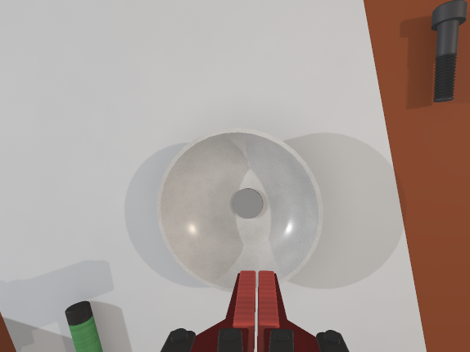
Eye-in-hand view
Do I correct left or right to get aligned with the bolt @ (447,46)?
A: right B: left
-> A
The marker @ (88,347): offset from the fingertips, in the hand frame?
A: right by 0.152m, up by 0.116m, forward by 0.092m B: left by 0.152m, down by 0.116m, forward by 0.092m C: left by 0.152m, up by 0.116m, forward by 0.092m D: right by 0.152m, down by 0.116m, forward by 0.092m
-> B
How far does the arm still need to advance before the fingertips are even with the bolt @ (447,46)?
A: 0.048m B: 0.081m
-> B
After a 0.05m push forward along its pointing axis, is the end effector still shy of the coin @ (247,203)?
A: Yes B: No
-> A
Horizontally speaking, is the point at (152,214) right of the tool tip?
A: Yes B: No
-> B
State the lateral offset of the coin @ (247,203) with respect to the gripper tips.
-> left by 0.008m
